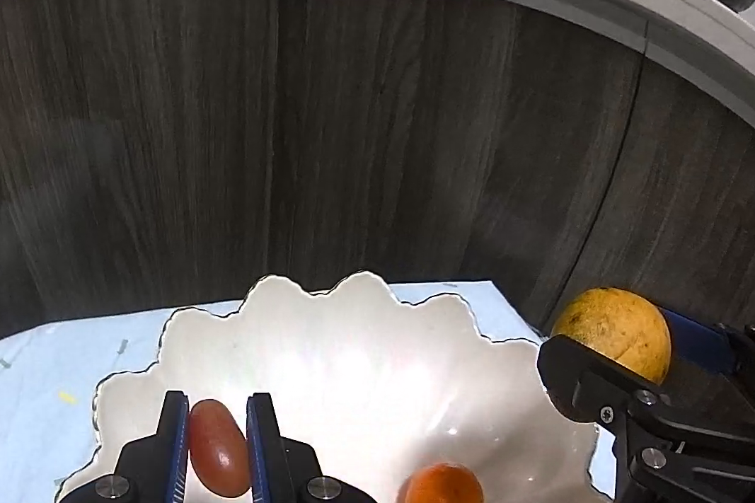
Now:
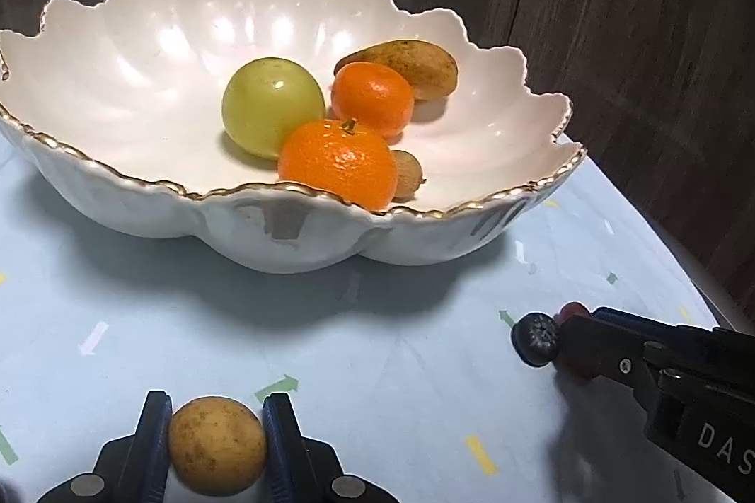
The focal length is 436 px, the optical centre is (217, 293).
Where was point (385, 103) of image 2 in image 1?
out of view
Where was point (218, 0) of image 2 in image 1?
[285, 322]
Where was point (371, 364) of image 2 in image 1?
out of view
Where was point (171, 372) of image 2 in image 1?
out of view
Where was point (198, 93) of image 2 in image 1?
hidden
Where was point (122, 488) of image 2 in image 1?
on the gripper
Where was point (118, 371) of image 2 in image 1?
out of view
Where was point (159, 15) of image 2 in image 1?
[220, 355]
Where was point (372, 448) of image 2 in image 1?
out of view
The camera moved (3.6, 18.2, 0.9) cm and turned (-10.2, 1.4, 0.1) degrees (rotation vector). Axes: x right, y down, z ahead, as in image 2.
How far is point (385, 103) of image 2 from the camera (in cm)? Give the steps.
Same point in image 1: out of view, so can't triangulate
Depth ≈ 19.5 cm
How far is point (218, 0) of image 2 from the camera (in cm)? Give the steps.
Same point in image 1: (285, 322)
Lens distortion: too large to triangulate
Depth ≈ 26.4 cm
